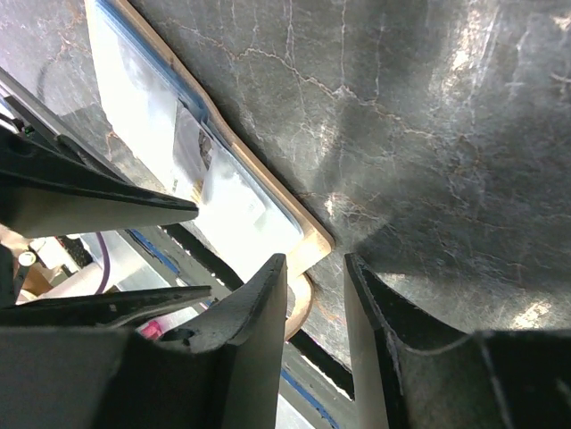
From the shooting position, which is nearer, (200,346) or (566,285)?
(200,346)

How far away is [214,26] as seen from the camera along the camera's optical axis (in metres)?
0.134

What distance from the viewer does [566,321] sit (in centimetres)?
9.2

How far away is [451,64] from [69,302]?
13.6cm

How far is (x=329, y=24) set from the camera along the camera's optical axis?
98mm

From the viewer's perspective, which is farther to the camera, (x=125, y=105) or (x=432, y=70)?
(x=125, y=105)

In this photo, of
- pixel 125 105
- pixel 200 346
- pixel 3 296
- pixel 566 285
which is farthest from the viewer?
pixel 125 105

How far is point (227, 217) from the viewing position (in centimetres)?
19.1

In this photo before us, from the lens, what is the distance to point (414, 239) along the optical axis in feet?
0.385

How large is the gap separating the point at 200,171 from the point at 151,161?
5.2 cm

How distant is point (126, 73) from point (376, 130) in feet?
0.430

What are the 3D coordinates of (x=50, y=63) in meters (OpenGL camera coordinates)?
(-0.179, 0.115, -0.310)

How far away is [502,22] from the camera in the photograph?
0.068 meters

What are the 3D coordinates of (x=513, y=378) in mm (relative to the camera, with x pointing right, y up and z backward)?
(18, -13, -29)

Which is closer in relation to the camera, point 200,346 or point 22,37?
point 200,346

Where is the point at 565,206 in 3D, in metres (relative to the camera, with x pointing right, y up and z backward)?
(0.060, 0.002, -0.077)

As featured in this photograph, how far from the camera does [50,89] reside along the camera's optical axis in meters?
0.357

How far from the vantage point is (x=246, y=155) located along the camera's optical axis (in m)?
0.156

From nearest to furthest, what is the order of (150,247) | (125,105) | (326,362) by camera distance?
(125,105) → (326,362) → (150,247)

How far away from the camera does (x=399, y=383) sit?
5.2 cm

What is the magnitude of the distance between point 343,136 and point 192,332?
0.232 feet

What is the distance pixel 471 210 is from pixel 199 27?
112 mm

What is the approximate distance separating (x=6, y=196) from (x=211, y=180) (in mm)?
75
